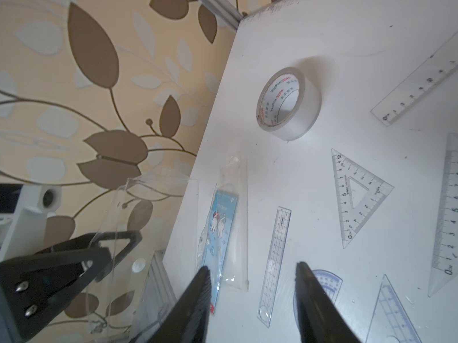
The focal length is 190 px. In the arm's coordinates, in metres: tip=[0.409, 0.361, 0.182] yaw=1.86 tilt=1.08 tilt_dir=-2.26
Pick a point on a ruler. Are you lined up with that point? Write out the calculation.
Ruler: pixel (456, 45)
Going straight down, the gripper lands at: (367, 260)
Offset right in the image ~ 0.117 m
Offset up in the image ~ 0.187 m
Image right, in the arm's axes = (cos(yaw), sin(yaw)) = (cos(1.86), sin(1.86)) = (-0.285, 0.958)
Image up, in the arm's axes = (-sin(yaw), cos(yaw)) = (-0.958, -0.285)
Move = offset right * image right + offset up * image up = 0.117 * (-0.285, 0.958) + 0.187 * (-0.958, -0.285) = (-0.212, 0.059) m
Target = tip + move = (0.409, 0.361) + (-0.212, 0.059) = (0.197, 0.420) m
Length of the move = sqrt((-0.212)**2 + 0.059**2) = 0.220 m
Lined up (within 0.02 m)? 0.220 >= 0.02, so no
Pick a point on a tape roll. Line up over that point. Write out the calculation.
Tape roll: pixel (275, 112)
Going straight down, the gripper lands at: (367, 260)
Offset right in the image ~ -0.103 m
Offset up in the image ~ 0.224 m
Image right, in the arm's axes = (cos(yaw), sin(yaw)) = (cos(1.86), sin(1.86)) = (-0.285, 0.958)
Image up, in the arm's axes = (-sin(yaw), cos(yaw)) = (-0.958, -0.285)
Move = offset right * image right + offset up * image up = -0.103 * (-0.285, 0.958) + 0.224 * (-0.958, -0.285) = (-0.185, -0.163) m
Target = tip + move = (0.409, 0.361) + (-0.185, -0.163) = (0.224, 0.198) m
Length of the move = sqrt((-0.185)**2 + (-0.163)**2) = 0.247 m
Lined up before the move (within 0.02 m)? 0.247 >= 0.02, so no
